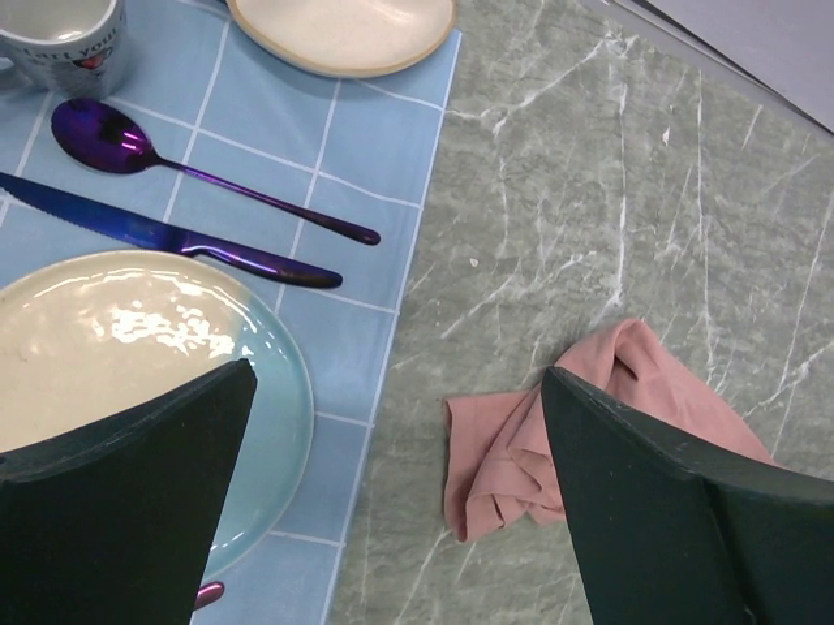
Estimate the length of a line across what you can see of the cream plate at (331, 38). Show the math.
True span ≈ 13.6 cm
Edges: (254, 39), (445, 39)
Span in pixels = 445 − 254 = 191 px
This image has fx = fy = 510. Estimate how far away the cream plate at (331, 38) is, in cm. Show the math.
Depth = focal length × true span / span in pixels = 510 × 13.6 / 191 = 36.3 cm
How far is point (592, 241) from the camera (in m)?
0.453
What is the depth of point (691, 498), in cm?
6.9
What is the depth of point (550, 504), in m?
0.391
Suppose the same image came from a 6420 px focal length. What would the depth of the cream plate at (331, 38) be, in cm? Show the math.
Depth = focal length × true span / span in pixels = 6420 × 13.6 / 191 = 457.1 cm
